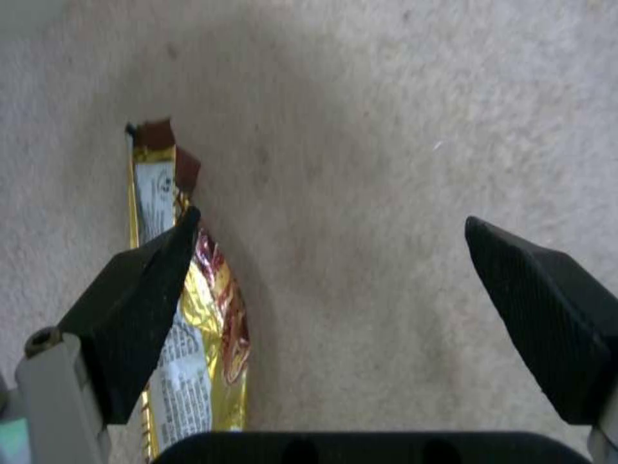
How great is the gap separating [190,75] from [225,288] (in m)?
0.136

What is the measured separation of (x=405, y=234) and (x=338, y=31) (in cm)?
14.6

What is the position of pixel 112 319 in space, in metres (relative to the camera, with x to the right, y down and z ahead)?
(-0.046, 0.016, 0.074)

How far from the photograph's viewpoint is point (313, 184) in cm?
23.5

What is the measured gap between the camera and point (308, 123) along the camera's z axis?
247 mm

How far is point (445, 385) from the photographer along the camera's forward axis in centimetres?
21.0

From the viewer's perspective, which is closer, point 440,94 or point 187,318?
point 187,318

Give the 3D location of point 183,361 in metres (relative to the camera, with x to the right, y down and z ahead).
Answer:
(-0.078, 0.062, 0.195)

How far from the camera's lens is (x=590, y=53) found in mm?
295

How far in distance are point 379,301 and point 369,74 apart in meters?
0.144

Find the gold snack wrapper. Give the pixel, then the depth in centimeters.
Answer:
(206, 321), 19.9 centimeters

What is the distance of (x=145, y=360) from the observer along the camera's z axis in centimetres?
8.7

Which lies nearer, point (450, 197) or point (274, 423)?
point (274, 423)

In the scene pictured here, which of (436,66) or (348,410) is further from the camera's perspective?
(436,66)

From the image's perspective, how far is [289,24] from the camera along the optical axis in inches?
10.56

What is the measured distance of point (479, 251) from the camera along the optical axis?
0.113 metres

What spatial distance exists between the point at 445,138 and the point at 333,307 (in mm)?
143

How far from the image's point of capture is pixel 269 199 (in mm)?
229
